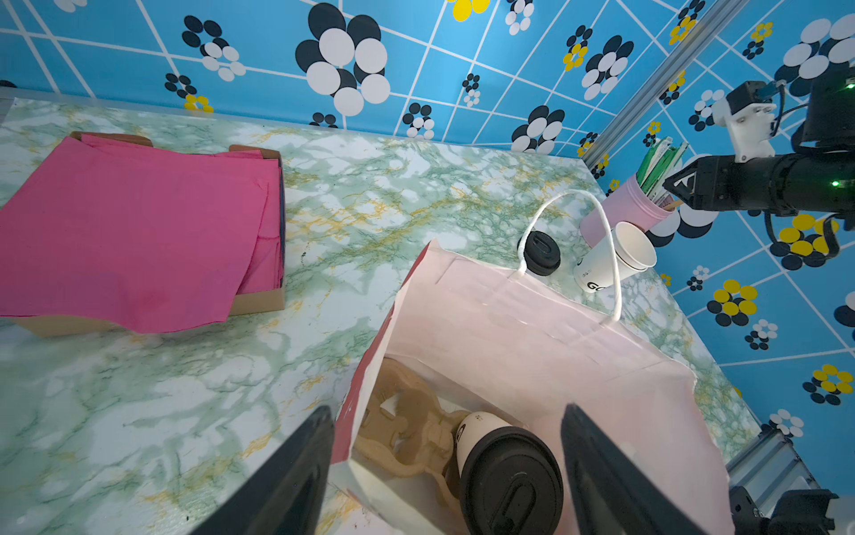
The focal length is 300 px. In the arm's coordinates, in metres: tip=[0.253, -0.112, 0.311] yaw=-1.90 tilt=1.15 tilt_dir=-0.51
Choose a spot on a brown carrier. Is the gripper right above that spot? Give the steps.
Brown carrier: pixel (402, 430)
Going straight down, the gripper lands at: (337, 473)
Offset right in the picture ≈ 0.062 m
Offset up in the picture ≈ 0.037 m
Picture right, in the arm's axes = (cos(yaw), sin(yaw)) = (cos(-1.90), sin(-1.90)) = (-0.323, -0.946)
Picture up, in the arm's axes = (-sin(yaw), cos(yaw)) = (0.946, -0.323)
Move = offset right · picture right + offset up · picture up = 0.062 · (-0.323, -0.946) + 0.037 · (0.946, -0.323) = (0.015, -0.071) m
Target = tip + move = (0.253, -0.112) + (0.015, -0.071) = (0.268, -0.183) m
Distance to move = √(0.015² + (-0.071)²) = 0.073 m
Lined up (within 0.02 m)? 0.073 ≥ 0.02, so no
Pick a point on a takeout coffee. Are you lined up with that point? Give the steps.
Takeout coffee: pixel (504, 473)
Going straight down, the gripper lands at: (337, 473)
Offset right in the picture ≈ 0.118 m
Offset up in the picture ≈ -0.005 m
Picture right, in the arm's axes = (cos(yaw), sin(yaw)) = (cos(-1.90), sin(-1.90)) = (-0.323, -0.946)
Picture up, in the arm's axes = (-sin(yaw), cos(yaw)) = (0.946, -0.323)
Move = offset right · picture right + offset up · picture up = 0.118 · (-0.323, -0.946) + (-0.005) · (0.946, -0.323) = (-0.043, -0.110) m
Target = tip + move = (0.253, -0.112) + (-0.043, -0.110) = (0.210, -0.222) m
Distance to move = √((-0.043)² + (-0.110)²) = 0.118 m
Lined up (within 0.02 m)? 0.118 ≥ 0.02, so no
